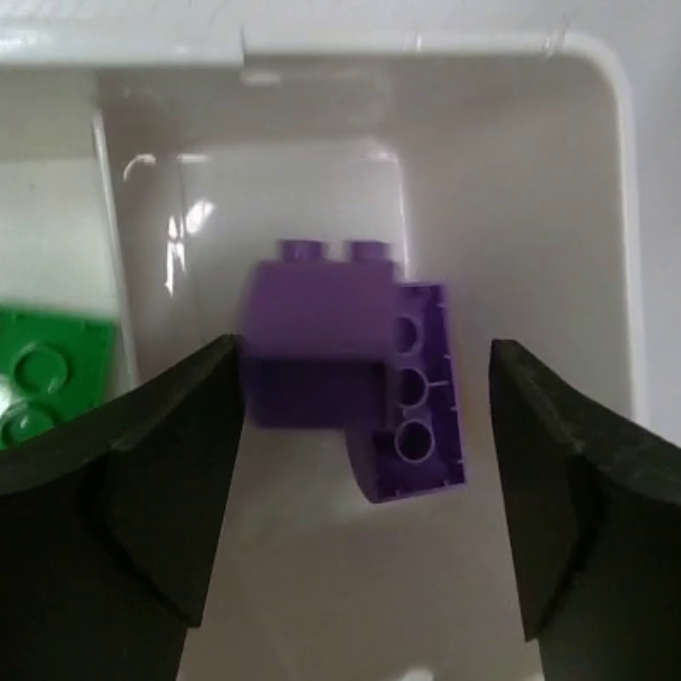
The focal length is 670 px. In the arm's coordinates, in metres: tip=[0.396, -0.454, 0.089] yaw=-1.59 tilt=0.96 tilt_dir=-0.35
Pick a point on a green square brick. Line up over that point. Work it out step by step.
Green square brick: pixel (40, 364)
Where the gripper would land: (365, 353)
Error right in the picture ≈ -0.069 m
Error up in the picture ≈ -0.005 m
Picture right, in the arm's axes = (cos(yaw), sin(yaw)) = (cos(-1.59), sin(-1.59)) = (-0.019, -1.000)
Picture up, in the arm's axes = (-sin(yaw), cos(yaw)) = (1.000, -0.019)
Move = error right * picture right + error up * picture up = -0.069 * (-0.019, -1.000) + (-0.005) * (1.000, -0.019) = (-0.004, 0.069) m
Goal = tip + move = (0.396, -0.454) + (-0.004, 0.069) = (0.392, -0.385) m
Length of the move = sqrt((-0.004)^2 + 0.069^2) = 0.069 m
Lined up before moving (within 0.02 m)? 0.069 >= 0.02, so no
